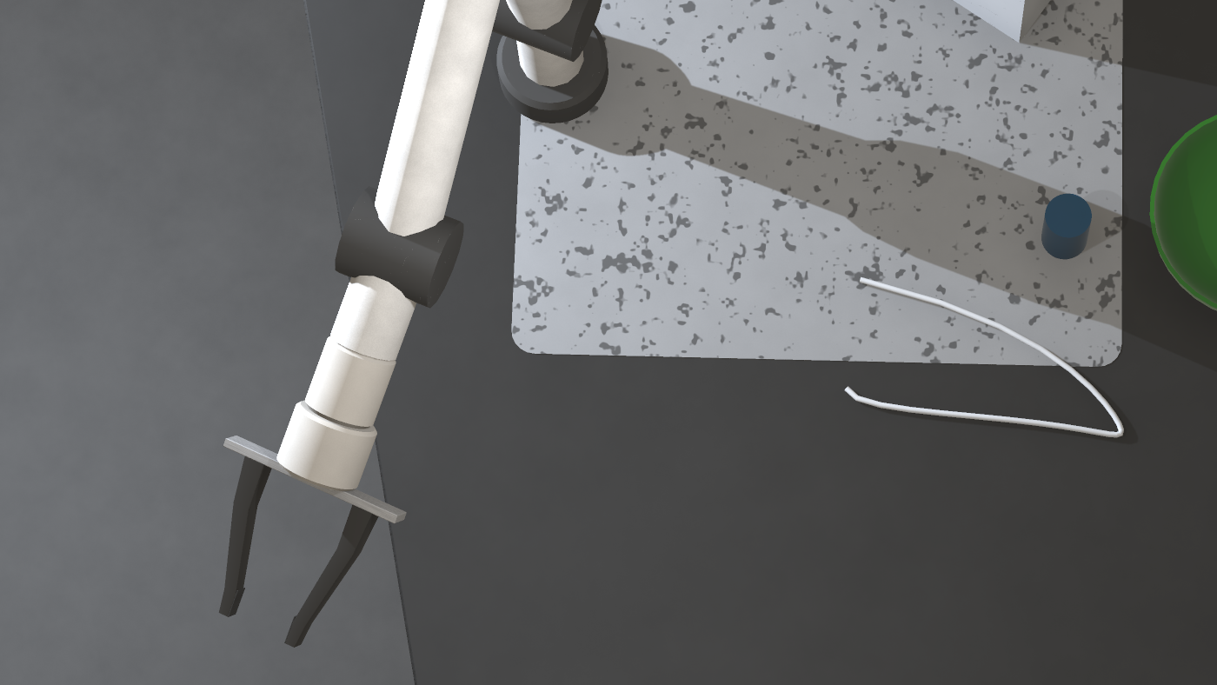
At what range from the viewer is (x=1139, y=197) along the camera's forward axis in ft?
10.629

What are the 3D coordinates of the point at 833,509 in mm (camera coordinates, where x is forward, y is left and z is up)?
(3180, -156, -116)

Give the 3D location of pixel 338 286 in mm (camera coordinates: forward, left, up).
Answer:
(4210, 248, 52)

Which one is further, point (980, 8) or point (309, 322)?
point (309, 322)

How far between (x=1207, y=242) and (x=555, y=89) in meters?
0.472

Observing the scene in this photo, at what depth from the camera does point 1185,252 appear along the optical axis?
3.213 meters

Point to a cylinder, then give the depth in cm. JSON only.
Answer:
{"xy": [1066, 226], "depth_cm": 318.4}

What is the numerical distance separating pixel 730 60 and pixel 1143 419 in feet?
1.291

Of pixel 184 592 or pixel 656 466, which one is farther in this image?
pixel 184 592

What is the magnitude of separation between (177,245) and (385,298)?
1.308m

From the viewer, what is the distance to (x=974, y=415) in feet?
10.471

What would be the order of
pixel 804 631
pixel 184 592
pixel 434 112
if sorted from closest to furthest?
pixel 434 112 → pixel 804 631 → pixel 184 592

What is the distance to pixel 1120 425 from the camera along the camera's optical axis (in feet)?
10.451

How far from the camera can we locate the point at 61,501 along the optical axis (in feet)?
13.642

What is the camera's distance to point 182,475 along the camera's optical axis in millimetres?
4161

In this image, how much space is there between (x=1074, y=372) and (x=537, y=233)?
39.1 centimetres

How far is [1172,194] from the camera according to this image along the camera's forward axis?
10.542 feet

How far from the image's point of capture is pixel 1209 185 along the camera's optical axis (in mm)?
3231
